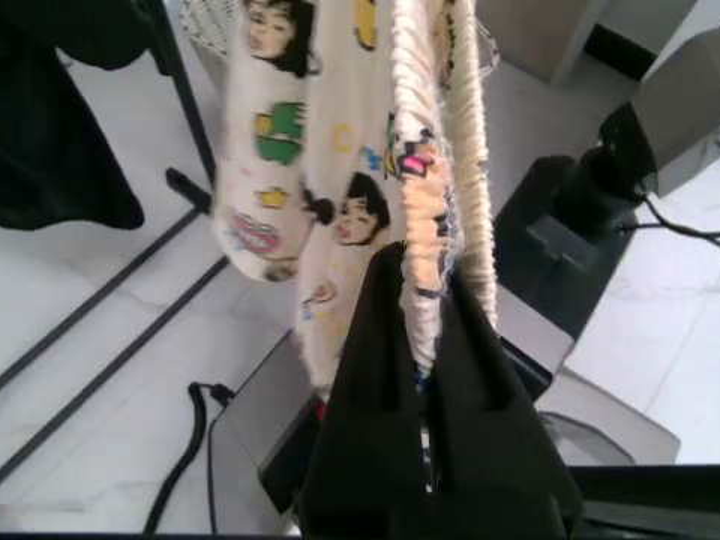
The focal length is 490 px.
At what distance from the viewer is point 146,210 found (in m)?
1.14

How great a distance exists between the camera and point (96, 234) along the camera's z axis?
110.5 centimetres

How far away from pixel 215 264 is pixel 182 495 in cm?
46.9

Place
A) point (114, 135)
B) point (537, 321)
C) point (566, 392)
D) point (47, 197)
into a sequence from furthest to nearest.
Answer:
point (114, 135) → point (566, 392) → point (47, 197) → point (537, 321)

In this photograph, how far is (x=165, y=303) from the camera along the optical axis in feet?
3.40

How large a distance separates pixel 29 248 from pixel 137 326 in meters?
0.33

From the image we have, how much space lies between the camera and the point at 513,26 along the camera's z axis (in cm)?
138.2

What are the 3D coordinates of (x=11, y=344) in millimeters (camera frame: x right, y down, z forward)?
(-703, 150, 980)

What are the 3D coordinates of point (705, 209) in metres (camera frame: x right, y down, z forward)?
(0.904, -0.159, 1.251)

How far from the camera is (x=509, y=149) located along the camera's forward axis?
1.31m

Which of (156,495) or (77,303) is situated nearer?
(156,495)

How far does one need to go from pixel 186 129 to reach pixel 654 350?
4.105 feet

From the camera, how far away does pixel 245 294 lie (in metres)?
1.06

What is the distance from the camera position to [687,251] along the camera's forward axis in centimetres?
120.6

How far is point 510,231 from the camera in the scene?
572mm

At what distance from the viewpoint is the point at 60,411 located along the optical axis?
92.2 cm

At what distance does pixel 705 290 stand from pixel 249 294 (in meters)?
1.09

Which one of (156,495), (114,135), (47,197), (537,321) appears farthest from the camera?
(114,135)

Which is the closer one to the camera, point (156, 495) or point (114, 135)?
point (156, 495)

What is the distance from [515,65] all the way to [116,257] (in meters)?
1.22

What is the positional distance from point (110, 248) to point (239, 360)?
1.317 ft

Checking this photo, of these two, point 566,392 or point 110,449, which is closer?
point 566,392

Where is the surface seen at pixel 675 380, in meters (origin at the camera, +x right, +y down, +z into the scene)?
(0.703, 0.246, 1.065)
